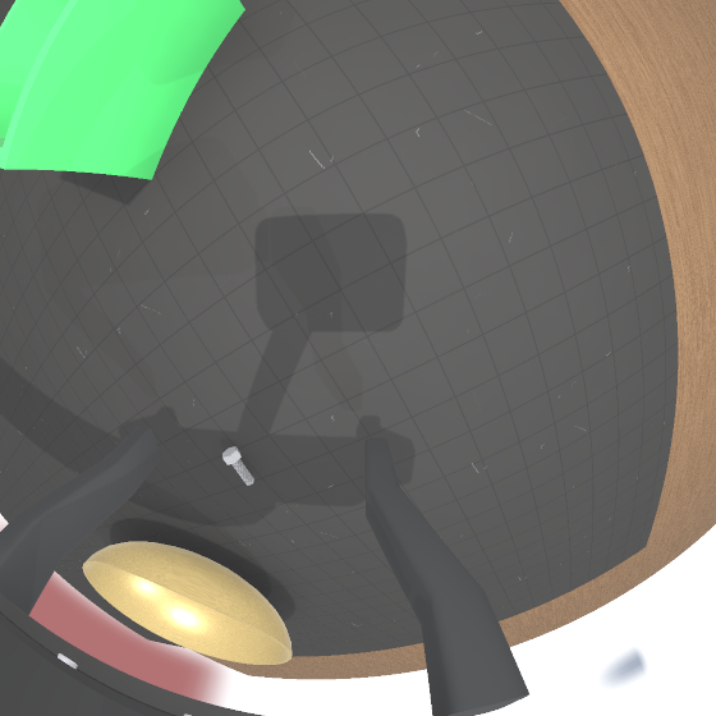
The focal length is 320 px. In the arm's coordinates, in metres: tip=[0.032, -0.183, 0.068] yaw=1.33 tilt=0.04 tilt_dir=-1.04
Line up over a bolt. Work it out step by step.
Bolt: at (241, 467)
Spot straight below the gripper: (266, 419)
Offset right in the picture: about -0.018 m
Offset up in the picture: about -0.029 m
Picture right, in the arm's axes = (cos(yaw), sin(yaw)) = (cos(1.33), sin(1.33)) = (0.238, 0.971)
Picture up, in the arm's axes = (-sin(yaw), cos(yaw)) = (-0.971, 0.238)
Move = offset right * picture right + offset up * picture up = -0.018 * (0.238, 0.971) + (-0.029) * (-0.971, 0.238) = (0.024, -0.024) m
Goal = tip + move = (0.032, -0.183) + (0.024, -0.024) = (0.056, -0.207) m
Length of the move = sqrt(0.024^2 + (-0.024)^2) = 0.034 m
Already lined up (within 0.02 m)? 0.034 >= 0.02, so no
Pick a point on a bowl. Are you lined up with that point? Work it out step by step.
Bowl: at (186, 613)
Spot straight below the gripper: (266, 419)
Offset right in the picture: about -0.137 m
Offset up in the picture: about -0.255 m
Picture right, in the arm's axes = (cos(yaw), sin(yaw)) = (cos(1.33), sin(1.33)) = (0.238, 0.971)
Picture up, in the arm's axes = (-sin(yaw), cos(yaw)) = (-0.971, 0.238)
Move = offset right * picture right + offset up * picture up = -0.137 * (0.238, 0.971) + (-0.255) * (-0.971, 0.238) = (0.215, -0.194) m
Goal = tip + move = (0.032, -0.183) + (0.215, -0.194) = (0.247, -0.377) m
Length of the move = sqrt(0.215^2 + (-0.194)^2) = 0.290 m
Lined up (within 0.02 m)? 0.290 >= 0.02, so no
